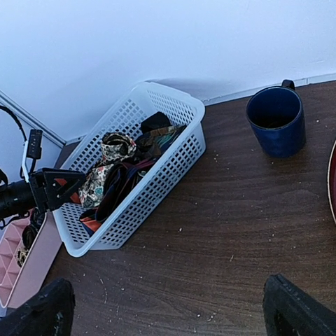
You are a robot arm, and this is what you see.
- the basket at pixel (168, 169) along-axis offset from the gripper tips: 302 millimeters
